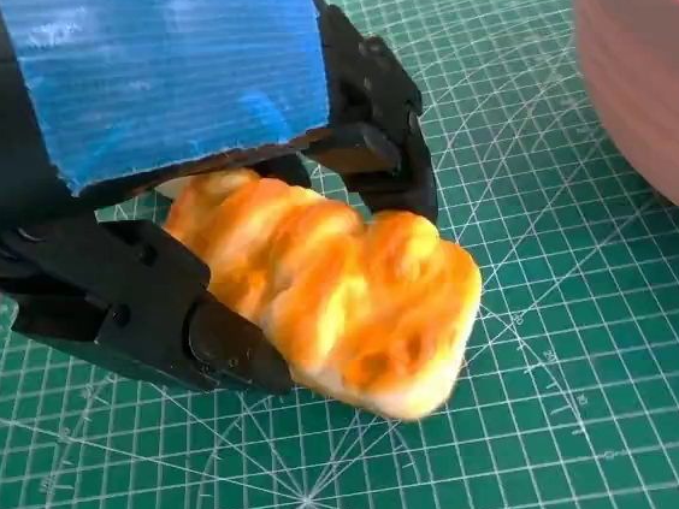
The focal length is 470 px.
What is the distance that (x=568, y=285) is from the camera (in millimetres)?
169

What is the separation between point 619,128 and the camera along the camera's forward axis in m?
0.15

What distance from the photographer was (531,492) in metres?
0.14

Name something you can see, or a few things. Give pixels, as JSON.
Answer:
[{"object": "bread", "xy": [337, 289]}]

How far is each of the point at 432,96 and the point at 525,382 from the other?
13.8cm

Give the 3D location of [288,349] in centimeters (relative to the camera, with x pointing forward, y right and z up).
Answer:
(11.6, -1.3, -2.3)

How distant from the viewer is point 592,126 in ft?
0.67

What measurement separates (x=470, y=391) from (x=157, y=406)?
0.356 feet

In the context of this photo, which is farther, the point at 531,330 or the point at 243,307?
the point at 531,330

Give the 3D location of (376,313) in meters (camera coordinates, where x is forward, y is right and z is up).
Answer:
(0.120, 0.009, -0.015)

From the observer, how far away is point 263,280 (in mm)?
121

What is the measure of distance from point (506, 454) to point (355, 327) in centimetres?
6.8

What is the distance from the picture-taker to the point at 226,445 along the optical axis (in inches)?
6.16

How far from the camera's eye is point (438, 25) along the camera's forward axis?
25.2 cm

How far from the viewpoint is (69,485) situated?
0.512 ft

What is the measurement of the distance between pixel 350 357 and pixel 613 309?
102 millimetres

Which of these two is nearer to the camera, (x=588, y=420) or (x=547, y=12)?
(x=588, y=420)

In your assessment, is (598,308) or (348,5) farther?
(348,5)
